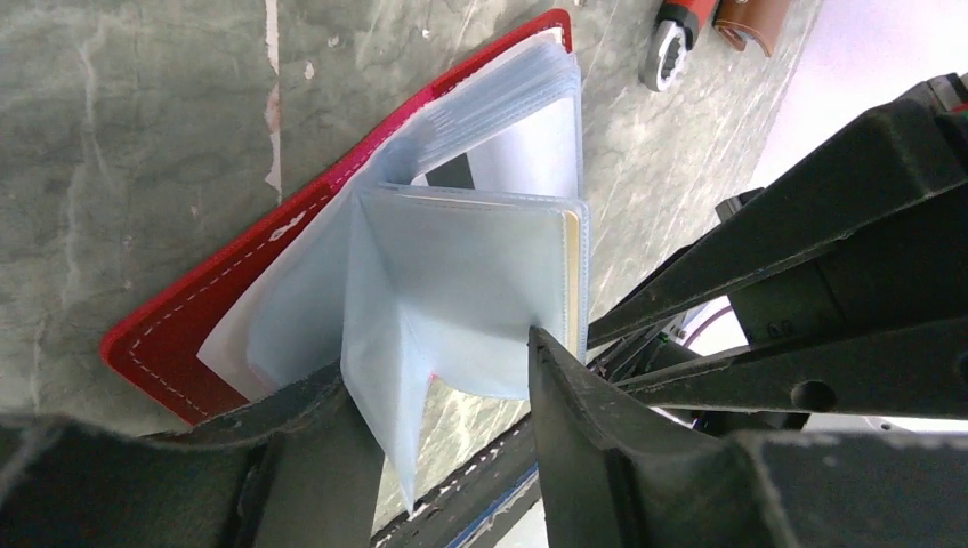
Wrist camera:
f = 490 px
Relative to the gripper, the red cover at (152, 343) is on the left.
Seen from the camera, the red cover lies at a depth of 0.106 metres.
